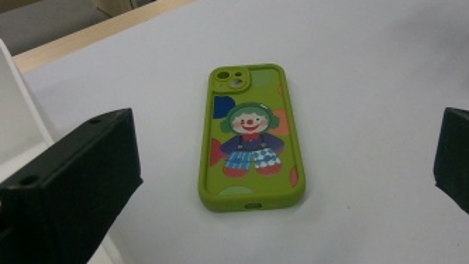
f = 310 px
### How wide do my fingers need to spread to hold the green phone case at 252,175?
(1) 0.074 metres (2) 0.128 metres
(1) 0.074 metres

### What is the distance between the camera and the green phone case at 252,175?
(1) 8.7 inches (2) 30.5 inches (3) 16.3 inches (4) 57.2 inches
(1) 8.7 inches

